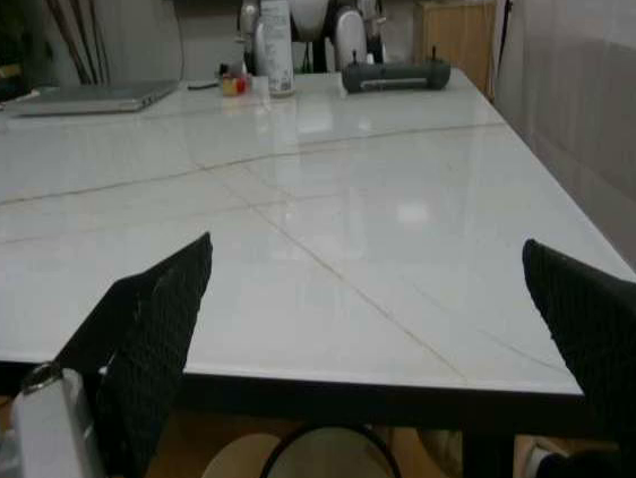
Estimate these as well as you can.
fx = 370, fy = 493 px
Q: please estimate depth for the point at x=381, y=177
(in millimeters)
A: I'd say 436 millimeters.
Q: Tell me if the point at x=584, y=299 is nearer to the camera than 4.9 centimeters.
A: no
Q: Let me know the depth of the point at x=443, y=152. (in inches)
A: Roughly 18.9 inches from the viewpoint.
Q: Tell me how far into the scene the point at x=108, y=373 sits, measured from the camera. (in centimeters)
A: About 7.0 centimeters from the camera.
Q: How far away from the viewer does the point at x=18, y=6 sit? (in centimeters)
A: 242.7 centimeters from the camera.
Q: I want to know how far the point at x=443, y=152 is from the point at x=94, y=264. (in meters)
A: roughly 0.414 meters
